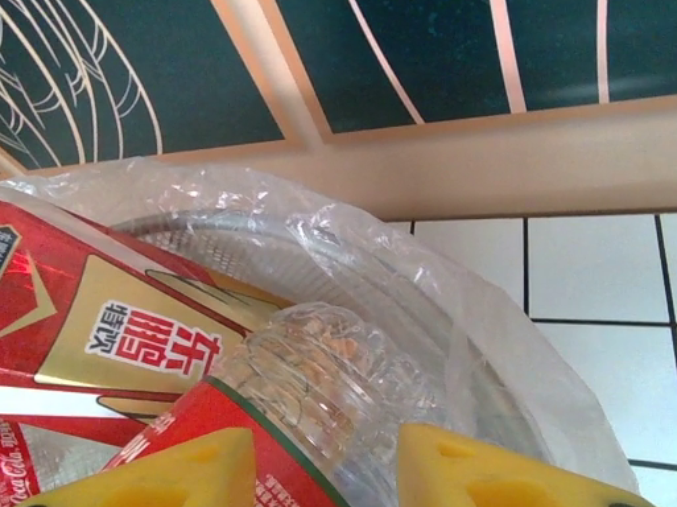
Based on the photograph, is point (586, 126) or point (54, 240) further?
point (586, 126)

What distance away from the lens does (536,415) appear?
0.394 feet

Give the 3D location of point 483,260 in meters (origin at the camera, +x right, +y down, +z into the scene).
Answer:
(0.125, 0.006, 0.458)

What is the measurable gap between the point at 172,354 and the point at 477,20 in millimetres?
284

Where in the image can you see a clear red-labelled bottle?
[314, 394]

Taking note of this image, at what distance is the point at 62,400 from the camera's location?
141 millimetres

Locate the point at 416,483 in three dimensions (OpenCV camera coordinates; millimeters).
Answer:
(11, 34, 77)

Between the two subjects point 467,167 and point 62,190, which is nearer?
point 62,190

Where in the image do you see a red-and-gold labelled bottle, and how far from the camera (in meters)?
[90,321], 0.144 meters

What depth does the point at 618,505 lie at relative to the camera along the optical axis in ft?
0.207

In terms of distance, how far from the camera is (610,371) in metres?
0.383

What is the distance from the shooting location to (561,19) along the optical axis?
0.322 metres

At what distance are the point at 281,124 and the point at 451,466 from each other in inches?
15.43

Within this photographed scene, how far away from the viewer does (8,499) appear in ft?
0.540

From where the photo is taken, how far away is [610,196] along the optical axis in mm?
449

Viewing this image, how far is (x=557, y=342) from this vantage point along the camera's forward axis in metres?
0.404

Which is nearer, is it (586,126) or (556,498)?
(556,498)

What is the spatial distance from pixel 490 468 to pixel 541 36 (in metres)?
0.326

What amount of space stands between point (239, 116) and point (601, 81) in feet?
0.882
